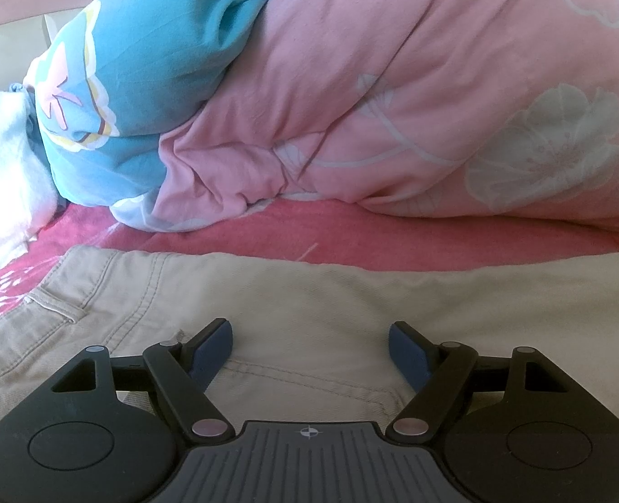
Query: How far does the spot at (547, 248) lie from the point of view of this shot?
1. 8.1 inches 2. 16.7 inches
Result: 1.
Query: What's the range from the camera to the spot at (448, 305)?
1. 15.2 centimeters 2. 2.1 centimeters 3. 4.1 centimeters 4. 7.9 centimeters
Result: 1.
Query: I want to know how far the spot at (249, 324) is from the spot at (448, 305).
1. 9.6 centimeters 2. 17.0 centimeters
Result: 1.
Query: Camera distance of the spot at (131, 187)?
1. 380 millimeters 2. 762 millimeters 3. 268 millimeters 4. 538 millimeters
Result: 3.
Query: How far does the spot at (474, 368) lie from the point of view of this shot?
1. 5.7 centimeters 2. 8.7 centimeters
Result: 2.
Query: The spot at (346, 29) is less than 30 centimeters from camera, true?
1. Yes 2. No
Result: 1.
